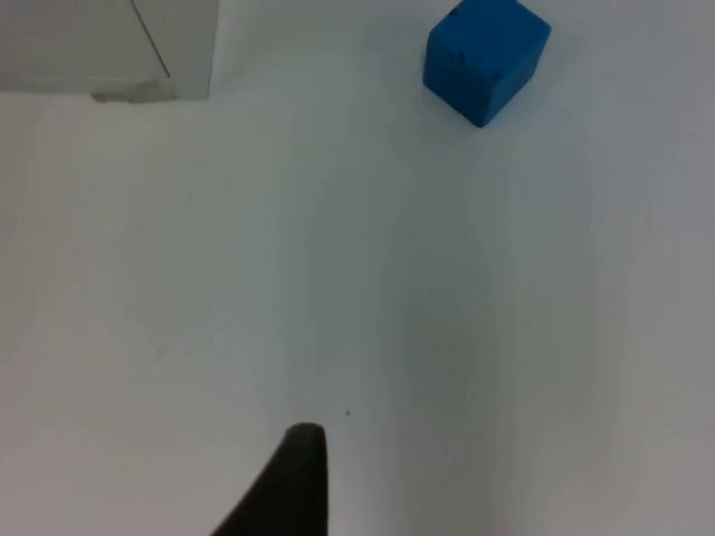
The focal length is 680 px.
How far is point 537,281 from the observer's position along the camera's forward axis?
0.396 meters

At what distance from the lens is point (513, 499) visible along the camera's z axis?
1.190 ft

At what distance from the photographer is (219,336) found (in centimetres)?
39.1

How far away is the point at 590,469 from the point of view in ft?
1.202

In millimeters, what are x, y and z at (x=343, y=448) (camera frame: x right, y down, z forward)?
(-7, 88, 372)

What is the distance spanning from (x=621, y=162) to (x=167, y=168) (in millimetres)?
278

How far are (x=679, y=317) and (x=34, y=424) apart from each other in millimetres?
365

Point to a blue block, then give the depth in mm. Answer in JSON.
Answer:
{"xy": [486, 58], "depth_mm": 380}

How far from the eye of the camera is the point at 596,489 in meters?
0.363

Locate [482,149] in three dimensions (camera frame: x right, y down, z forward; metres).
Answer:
(0.078, -0.086, 0.421)

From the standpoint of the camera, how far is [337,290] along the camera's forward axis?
39.7cm

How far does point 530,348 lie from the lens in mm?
385

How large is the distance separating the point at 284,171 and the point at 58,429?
0.196m

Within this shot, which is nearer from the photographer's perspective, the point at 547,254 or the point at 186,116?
the point at 547,254

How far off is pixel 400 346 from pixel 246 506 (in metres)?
0.302

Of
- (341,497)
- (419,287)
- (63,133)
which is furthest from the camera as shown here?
(63,133)

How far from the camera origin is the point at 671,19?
1.459ft

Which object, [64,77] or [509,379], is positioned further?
[64,77]
